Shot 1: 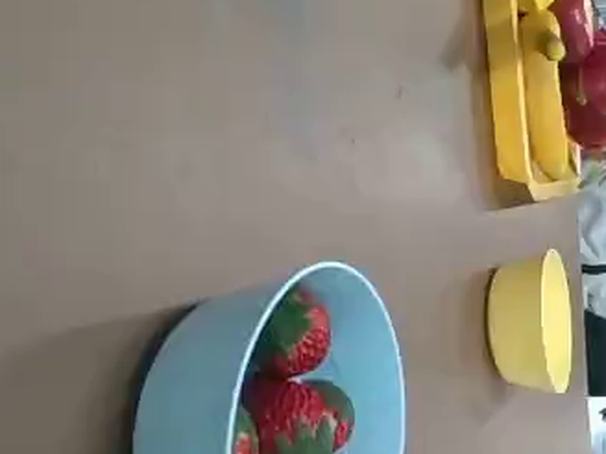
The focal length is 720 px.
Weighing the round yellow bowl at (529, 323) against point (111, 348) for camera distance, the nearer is point (111, 348).
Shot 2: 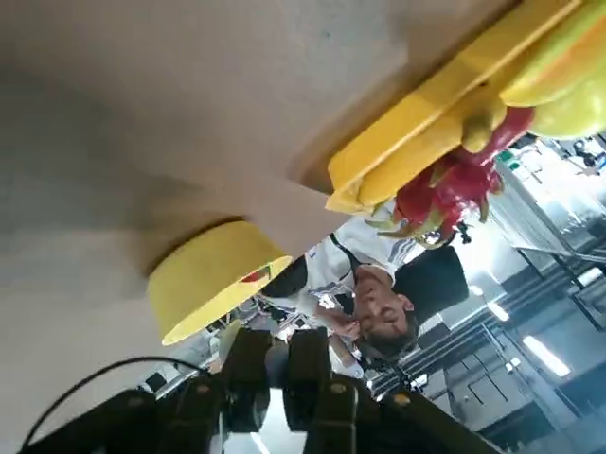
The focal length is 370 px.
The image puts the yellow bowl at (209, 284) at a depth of 239 millimeters.
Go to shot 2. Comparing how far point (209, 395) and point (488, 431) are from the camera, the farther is point (488, 431).
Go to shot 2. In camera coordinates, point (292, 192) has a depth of 323 millimeters.
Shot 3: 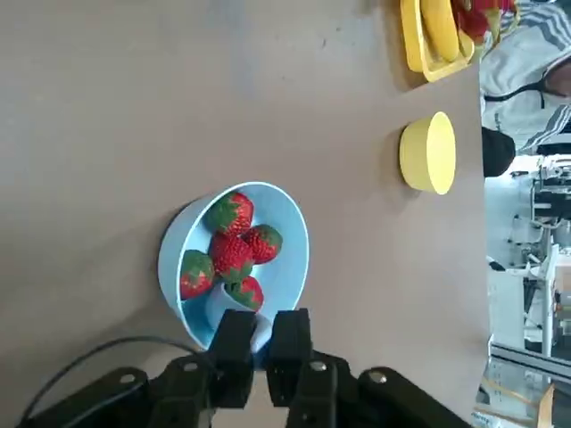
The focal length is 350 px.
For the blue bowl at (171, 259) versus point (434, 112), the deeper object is point (434, 112).
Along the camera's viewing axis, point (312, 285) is 364 millimeters out.
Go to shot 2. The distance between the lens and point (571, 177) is 5546 millimeters.
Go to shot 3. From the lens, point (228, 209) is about 233 millimeters away.
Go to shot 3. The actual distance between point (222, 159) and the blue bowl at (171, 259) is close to 99 millimeters.
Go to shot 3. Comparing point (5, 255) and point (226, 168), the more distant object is point (226, 168).
